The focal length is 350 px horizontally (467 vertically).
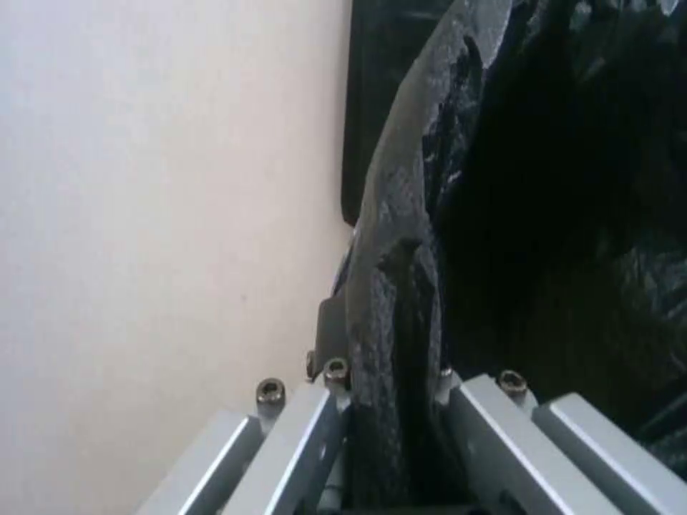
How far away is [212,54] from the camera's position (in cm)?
33.5

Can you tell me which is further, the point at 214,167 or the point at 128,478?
the point at 128,478

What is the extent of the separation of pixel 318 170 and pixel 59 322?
0.326 m

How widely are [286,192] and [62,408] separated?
35.0 cm

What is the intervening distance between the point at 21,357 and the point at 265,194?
0.318m

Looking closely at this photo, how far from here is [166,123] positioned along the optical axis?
1.144ft

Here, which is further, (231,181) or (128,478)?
(128,478)

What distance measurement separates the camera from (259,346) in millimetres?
452

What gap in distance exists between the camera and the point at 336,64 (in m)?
0.357

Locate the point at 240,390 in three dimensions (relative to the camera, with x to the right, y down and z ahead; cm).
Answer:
(-13.7, 13.0, 46.8)

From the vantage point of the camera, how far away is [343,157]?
371mm

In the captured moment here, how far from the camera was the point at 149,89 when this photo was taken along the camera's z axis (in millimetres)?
335

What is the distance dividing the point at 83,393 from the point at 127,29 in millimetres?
331

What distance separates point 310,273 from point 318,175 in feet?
0.305

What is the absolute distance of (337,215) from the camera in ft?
1.356

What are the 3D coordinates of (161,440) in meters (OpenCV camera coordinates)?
(-0.248, 0.184, 0.472)

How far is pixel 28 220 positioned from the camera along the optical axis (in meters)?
0.354

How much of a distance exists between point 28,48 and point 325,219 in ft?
0.988

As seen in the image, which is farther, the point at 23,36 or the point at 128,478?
the point at 128,478

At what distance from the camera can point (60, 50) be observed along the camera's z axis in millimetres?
312

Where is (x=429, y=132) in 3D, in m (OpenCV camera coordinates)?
(0.028, -0.031, 0.113)
